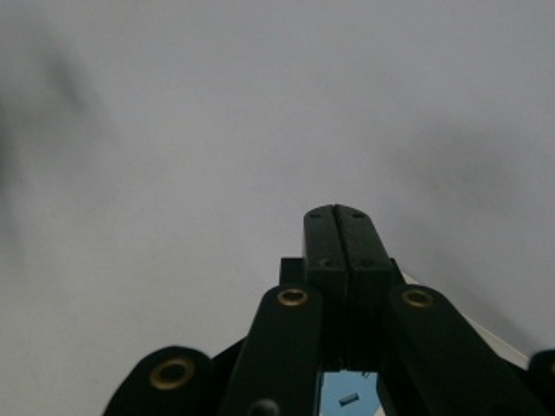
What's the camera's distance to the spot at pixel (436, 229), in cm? About 19 cm from the camera.
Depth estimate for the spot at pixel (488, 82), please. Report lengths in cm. The camera is 22 cm from the spot at pixel (488, 82).
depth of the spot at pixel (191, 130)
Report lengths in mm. It's roughly 250 mm from the lens.
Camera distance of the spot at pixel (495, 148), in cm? I'd say 20 cm.
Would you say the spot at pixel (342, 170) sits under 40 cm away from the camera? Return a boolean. true
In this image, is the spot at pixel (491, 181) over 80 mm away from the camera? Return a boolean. true
